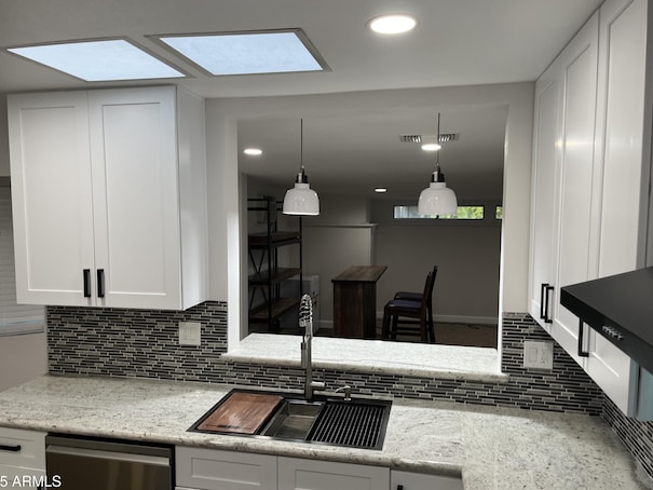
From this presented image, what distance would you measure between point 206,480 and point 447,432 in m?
0.97

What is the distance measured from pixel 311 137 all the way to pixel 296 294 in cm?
515

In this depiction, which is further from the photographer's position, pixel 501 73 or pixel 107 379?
pixel 107 379

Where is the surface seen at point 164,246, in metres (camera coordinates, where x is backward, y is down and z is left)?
(-2.07, 0.01, 0.72)

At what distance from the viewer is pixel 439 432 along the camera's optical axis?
6.12 feet

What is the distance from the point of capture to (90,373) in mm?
2497

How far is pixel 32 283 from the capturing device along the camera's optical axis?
85.7 inches

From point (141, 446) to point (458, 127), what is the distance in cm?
220

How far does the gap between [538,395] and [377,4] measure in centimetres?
176

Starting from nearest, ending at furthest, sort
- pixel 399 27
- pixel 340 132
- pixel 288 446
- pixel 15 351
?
pixel 399 27 < pixel 288 446 < pixel 340 132 < pixel 15 351

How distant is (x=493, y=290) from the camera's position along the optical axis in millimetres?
8412

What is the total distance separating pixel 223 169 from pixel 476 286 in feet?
23.3

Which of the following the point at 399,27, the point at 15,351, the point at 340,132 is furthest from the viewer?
the point at 15,351

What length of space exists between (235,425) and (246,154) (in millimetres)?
2226

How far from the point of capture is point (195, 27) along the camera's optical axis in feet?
4.51

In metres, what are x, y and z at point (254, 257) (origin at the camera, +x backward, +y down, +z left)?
(-6.09, 0.16, 0.95)

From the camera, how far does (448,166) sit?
13.6 ft

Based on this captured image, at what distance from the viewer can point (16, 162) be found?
2132 mm

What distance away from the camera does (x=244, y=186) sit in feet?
17.3

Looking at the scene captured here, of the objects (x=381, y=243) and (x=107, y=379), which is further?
(x=381, y=243)

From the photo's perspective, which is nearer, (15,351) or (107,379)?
(107,379)

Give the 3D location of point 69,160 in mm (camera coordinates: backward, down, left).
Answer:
(-2102, -386, 1171)

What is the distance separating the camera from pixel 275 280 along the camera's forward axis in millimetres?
5814
